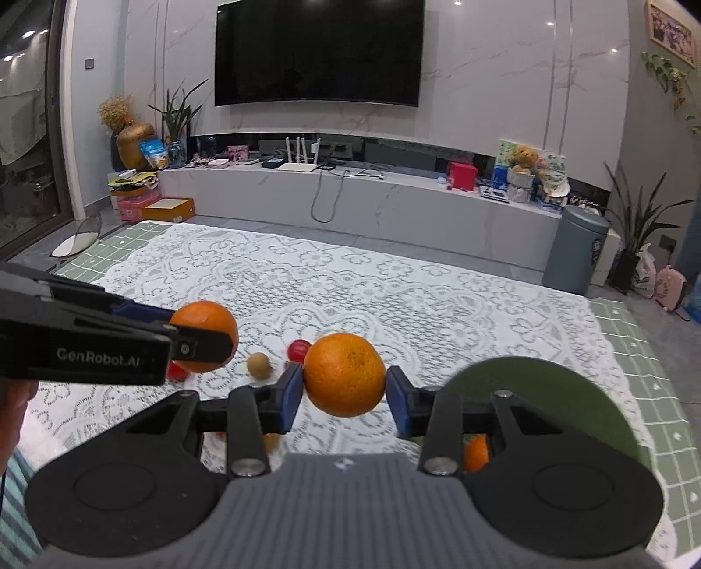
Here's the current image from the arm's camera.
(1) Range to the spot at pixel [295, 46] (m)?
Solution: 1.36
(2) How far is the spot at pixel [493, 124] from me, looking through this camera (m)?
Solution: 1.41
(3) depth from camera for the spot at pixel [221, 26]
Report lengths in m.
Solution: 1.35
(4) What distance separates the spot at pixel [238, 79] from the camera (m)?
Solution: 1.53
(5) When you look at this picture and think about how far things are from the camera, which would you say is nearer, the spot at pixel [208, 222] or the spot at pixel [261, 36]?
Solution: spot at pixel [261, 36]
